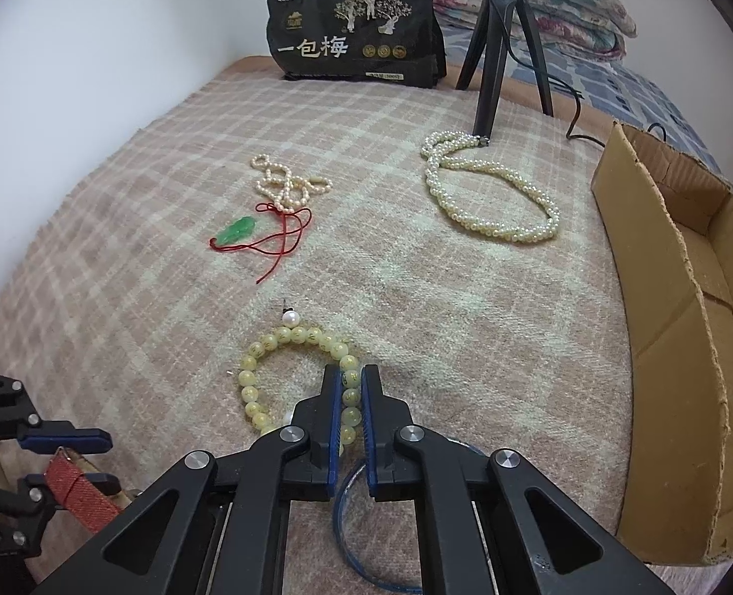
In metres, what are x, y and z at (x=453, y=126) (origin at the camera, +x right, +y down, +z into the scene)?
(0.080, -0.153, 0.239)

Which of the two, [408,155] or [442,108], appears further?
[442,108]

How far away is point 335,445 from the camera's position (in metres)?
0.077

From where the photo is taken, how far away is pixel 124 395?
0.428ft

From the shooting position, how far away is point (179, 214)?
205mm

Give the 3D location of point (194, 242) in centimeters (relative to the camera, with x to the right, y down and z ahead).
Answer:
(-11.7, -3.7, 18.6)

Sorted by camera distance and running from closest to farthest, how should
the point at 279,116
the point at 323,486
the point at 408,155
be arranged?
1. the point at 323,486
2. the point at 408,155
3. the point at 279,116

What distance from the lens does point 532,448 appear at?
0.344 ft

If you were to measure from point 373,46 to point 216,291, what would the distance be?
32.5 cm

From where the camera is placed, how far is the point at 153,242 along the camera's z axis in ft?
0.630

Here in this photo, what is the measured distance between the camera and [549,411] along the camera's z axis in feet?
0.367

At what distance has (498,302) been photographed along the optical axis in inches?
5.64

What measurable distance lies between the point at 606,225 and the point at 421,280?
14.2cm

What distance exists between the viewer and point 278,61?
1.101 ft

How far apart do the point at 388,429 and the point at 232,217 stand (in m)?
0.176

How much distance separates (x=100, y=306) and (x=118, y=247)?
0.059 meters

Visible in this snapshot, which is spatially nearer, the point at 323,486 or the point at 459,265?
the point at 323,486

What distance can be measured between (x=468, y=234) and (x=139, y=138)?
466mm

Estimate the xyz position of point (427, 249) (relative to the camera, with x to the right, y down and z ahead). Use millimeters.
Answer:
(33, -26, 164)

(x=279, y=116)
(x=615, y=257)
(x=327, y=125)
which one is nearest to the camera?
(x=615, y=257)

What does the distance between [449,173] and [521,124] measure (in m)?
0.127

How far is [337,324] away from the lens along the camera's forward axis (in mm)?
145

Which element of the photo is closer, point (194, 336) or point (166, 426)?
point (166, 426)
